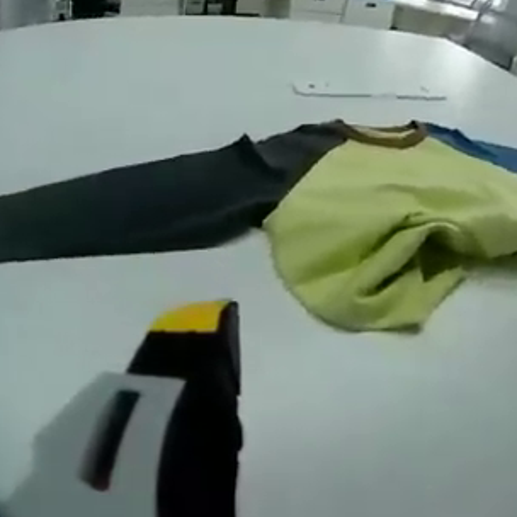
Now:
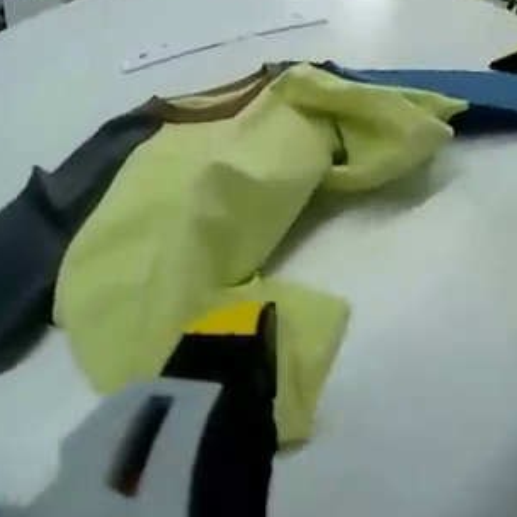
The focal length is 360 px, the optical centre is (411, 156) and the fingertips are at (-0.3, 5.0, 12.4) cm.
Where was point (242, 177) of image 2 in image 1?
[412, 196]
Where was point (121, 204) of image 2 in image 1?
[328, 179]
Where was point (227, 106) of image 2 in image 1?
[396, 141]
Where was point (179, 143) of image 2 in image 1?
[363, 156]
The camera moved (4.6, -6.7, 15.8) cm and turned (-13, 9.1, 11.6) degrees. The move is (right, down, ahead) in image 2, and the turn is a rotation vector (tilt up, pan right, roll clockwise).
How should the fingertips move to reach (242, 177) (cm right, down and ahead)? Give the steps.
Same point in image 1: (412, 196)
Lens distortion: too large to triangulate
Estimated depth ~ 16.6 cm
Right of the camera ~ -8.5 cm
Down from the camera ~ 1.0 cm
From the fingertips = (right, down, depth) - fingertips = (-8.5, 1.0, 16.6) - (-0.3, 5.0, 12.4) = (-8.2, -4.0, 4.2) cm
Between the fingers? no
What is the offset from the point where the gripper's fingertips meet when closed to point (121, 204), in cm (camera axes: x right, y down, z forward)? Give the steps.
Same point in image 1: (328, 179)
Lens distortion: too large to triangulate
Estimated depth ~ 17.2 cm
Right of the camera ~ -18.5 cm
Down from the camera ~ 3.1 cm
From the fingertips = (right, down, depth) - fingertips = (-18.5, 3.1, 17.2) - (-0.3, 5.0, 12.4) = (-18.2, -1.9, 4.8) cm
Between the fingers? no
